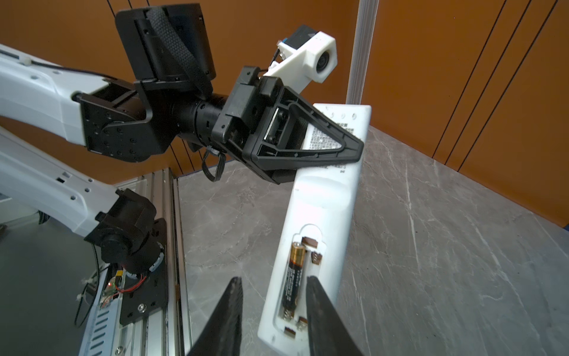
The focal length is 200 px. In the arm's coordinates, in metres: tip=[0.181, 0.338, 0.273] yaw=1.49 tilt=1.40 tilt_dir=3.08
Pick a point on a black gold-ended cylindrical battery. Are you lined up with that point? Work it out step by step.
Black gold-ended cylindrical battery: at (293, 279)
Where the gripper would land if it went straight down: (283, 335)
Offset right in the picture ≈ 0.009 m
Offset up in the picture ≈ 0.024 m
Picture right, in the arm's axes = (cos(yaw), sin(yaw)) = (cos(1.49), sin(1.49)) = (0.081, 0.997)
Picture up, in the arm's axes = (-sin(yaw), cos(yaw)) = (-0.997, 0.081)
Move = offset right * picture right + offset up * picture up = 0.009 * (0.081, 0.997) + 0.024 * (-0.997, 0.081) = (-0.023, 0.011) m
Target = tip + move = (0.181, 0.338) + (-0.023, 0.011) = (0.158, 0.349) m
Length of the move = sqrt((-0.023)^2 + 0.011^2) = 0.025 m
Lined up (within 0.02 m)? 0.025 >= 0.02, so no
